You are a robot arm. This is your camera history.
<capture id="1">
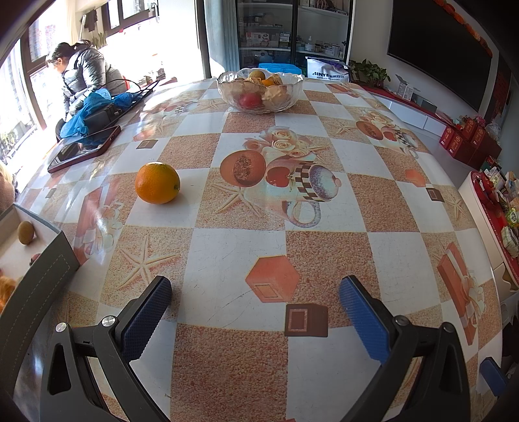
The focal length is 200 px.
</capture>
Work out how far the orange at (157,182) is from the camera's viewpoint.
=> 5.1 inches
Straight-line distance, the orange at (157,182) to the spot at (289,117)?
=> 7.6 inches
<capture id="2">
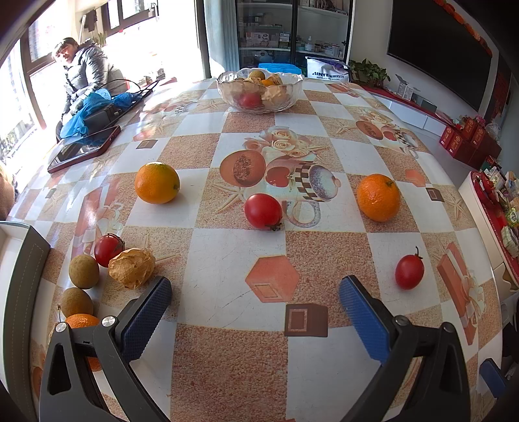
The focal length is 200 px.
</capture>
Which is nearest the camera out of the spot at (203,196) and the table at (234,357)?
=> the table at (234,357)
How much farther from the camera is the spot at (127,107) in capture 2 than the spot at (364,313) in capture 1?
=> 8.3 inches
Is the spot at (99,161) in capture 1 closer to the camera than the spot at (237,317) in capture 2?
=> no
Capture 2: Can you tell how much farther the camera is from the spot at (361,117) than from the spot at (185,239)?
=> 4.8 inches
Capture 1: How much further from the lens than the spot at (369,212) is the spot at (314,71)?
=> 38.6 inches
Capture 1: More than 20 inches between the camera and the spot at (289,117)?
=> no
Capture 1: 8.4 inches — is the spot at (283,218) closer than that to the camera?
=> yes
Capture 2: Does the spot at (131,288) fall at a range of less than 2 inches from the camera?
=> no
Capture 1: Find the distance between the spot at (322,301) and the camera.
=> 4.2 inches
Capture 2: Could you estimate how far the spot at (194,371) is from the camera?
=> 3.2 inches
